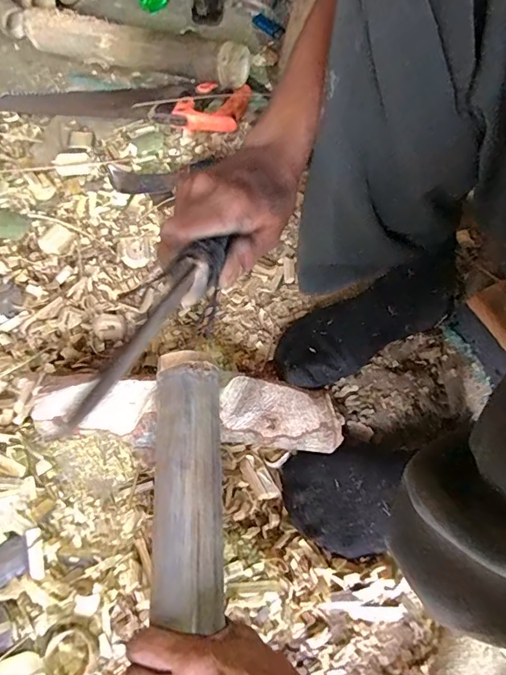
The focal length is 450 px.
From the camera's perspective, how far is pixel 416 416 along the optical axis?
1.773ft

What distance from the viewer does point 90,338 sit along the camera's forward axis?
575 millimetres

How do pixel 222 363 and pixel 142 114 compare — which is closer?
pixel 222 363

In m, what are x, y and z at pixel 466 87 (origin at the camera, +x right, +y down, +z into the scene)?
(0.131, -0.153, 0.278)

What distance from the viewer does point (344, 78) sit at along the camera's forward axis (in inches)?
12.72

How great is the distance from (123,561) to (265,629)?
158 mm

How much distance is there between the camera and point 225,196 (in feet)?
1.013

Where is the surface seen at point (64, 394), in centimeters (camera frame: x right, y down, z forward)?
(-20.4, 6.1, 48.9)

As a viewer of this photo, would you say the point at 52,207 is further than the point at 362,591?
Yes

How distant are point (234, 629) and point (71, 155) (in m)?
0.669

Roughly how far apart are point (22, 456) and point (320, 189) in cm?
42.5

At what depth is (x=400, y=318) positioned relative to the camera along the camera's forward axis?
1.738ft

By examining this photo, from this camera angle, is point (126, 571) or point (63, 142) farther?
point (63, 142)

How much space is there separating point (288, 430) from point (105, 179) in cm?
47.5

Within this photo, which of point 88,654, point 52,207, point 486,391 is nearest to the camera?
point 88,654

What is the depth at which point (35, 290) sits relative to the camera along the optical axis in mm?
601

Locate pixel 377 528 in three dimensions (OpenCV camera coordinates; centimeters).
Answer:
(12.7, 19.5, 47.2)

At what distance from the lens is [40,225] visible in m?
0.645

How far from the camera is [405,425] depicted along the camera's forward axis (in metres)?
0.536

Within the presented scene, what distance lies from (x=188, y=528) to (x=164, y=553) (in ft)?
0.111

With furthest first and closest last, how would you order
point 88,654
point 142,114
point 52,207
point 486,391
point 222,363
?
point 142,114, point 52,207, point 222,363, point 486,391, point 88,654

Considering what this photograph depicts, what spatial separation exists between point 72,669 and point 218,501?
0.705ft

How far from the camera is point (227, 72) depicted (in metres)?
0.710
